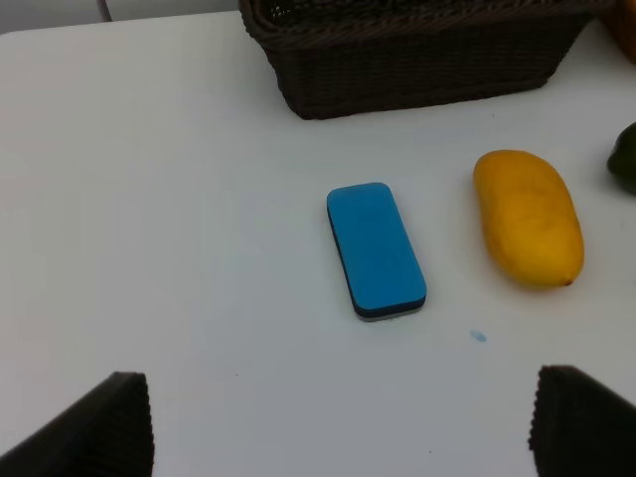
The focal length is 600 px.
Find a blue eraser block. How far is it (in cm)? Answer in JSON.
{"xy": [385, 278], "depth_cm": 40.3}
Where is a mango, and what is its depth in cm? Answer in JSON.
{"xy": [533, 236], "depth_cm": 38.2}
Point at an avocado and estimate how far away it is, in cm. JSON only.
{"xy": [621, 164], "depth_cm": 44.1}
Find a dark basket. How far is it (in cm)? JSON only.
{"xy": [345, 57], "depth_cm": 46.5}
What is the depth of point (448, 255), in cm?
43.1
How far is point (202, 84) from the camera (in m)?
0.55
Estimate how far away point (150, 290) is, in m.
0.42
